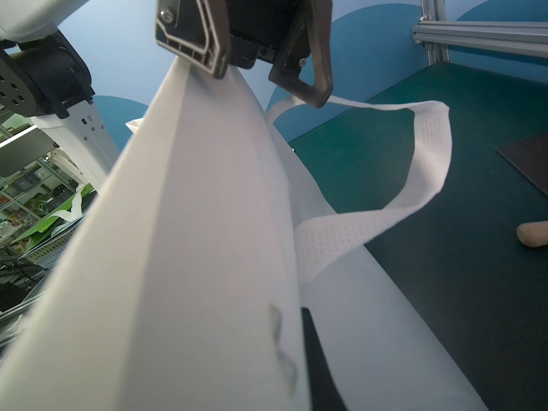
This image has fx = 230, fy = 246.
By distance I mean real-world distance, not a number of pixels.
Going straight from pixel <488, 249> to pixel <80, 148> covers 52.8 cm.
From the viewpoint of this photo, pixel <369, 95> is 66.7 cm away.
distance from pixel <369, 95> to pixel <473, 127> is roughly 35.0 cm
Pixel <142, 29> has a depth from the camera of 56.9 cm.
